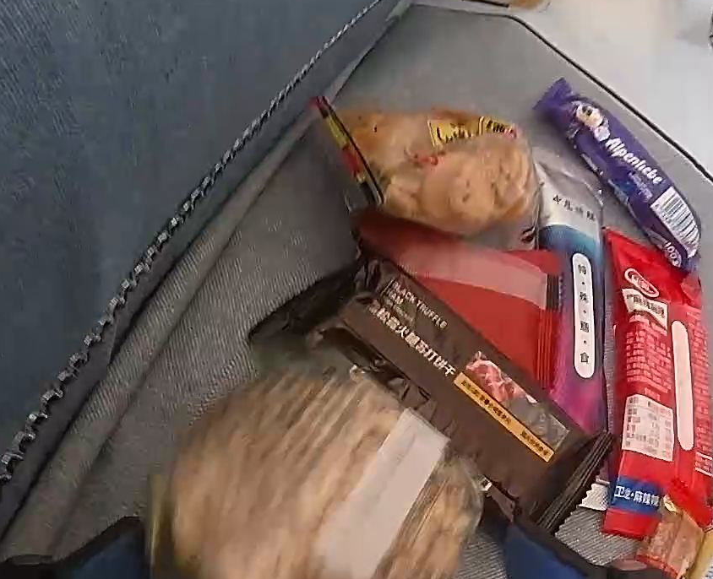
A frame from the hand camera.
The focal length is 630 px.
**Question:** Range to point x=568, y=496? Answer in a sentence.
**Answer:** The camera is 19.4 centimeters from point x=568, y=496.

**Question:** How far away does the blue cushion near x=11, y=108 sit from the point where this was shot? Answer in a sentence.
**Answer:** The blue cushion near x=11, y=108 sits about 8.6 centimeters away.

**Question:** What distance is point x=182, y=56 from the camera at? Tell me briefly.
**Answer:** 12.7 centimeters.

**Question:** Is point x=375, y=201 nearer the camera than point x=329, y=453, or is it the reverse? Tell me briefly.
**Answer:** point x=329, y=453

**Question:** For my depth test, please say which of point x=25, y=476 and point x=334, y=337 is the farther object. Answer in a sentence.
**Answer:** Point x=334, y=337 sits farther back.

**Question:** For this image, determine the depth of point x=532, y=29. Tell me briefly.
**Answer:** 34.1 centimeters.

**Question:** In three-dimensional space, how far apart are the blue cushion near x=11, y=108 and point x=182, y=56? Answer in a sentence.
**Answer:** It comes to 4.9 centimeters.

